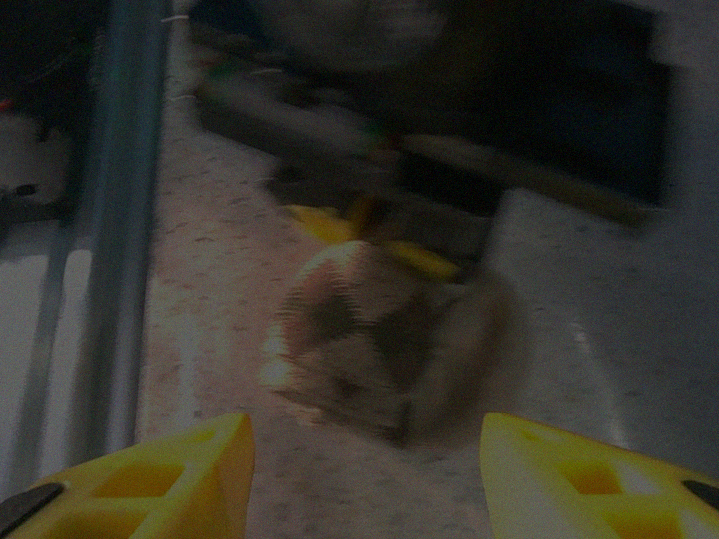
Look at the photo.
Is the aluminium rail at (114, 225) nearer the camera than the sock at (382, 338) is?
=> nope
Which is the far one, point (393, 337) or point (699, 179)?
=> point (699, 179)
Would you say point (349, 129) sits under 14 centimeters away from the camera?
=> yep
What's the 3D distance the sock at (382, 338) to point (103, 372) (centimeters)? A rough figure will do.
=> around 12 centimeters
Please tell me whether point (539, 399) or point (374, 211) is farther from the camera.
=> point (539, 399)
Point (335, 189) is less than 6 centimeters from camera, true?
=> nope
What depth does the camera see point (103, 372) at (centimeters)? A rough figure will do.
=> around 17 centimeters
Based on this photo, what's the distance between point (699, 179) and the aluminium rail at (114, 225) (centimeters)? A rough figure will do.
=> around 28 centimeters
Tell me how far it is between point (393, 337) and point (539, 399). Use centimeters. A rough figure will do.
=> around 7 centimeters
